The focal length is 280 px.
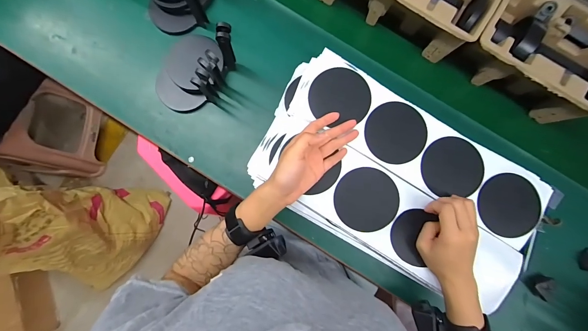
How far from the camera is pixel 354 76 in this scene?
1.423 ft

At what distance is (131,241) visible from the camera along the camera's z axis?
1.030 metres

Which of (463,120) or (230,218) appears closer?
(230,218)

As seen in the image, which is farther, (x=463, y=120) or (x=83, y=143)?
(x=83, y=143)

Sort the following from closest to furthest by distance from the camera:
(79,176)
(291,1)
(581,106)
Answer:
1. (581,106)
2. (291,1)
3. (79,176)

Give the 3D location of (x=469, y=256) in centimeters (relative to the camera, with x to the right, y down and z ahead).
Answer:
(22.8, 11.7, 36.6)

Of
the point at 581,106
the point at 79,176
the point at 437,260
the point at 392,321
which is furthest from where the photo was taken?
the point at 79,176

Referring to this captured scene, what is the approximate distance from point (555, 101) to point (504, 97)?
3.37 inches

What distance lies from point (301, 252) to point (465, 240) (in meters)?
0.286

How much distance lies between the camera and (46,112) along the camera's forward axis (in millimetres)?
1200

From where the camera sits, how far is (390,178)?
42.1cm

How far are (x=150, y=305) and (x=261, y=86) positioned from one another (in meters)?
0.383

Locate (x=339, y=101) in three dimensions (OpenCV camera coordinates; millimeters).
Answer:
(69, -97, 430)

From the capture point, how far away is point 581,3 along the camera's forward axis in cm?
43.8

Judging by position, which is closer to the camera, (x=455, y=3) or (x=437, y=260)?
(x=437, y=260)

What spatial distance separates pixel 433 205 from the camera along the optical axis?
1.240 ft

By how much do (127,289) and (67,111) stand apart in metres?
1.220

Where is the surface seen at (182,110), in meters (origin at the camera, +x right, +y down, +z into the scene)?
(-0.200, -0.098, 0.507)

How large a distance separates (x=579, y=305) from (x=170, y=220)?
124.0 centimetres

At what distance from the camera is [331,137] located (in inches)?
16.66

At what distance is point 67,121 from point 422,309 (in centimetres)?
145.5

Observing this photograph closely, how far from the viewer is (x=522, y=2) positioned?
1.488ft

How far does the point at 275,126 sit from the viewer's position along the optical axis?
1.560 ft
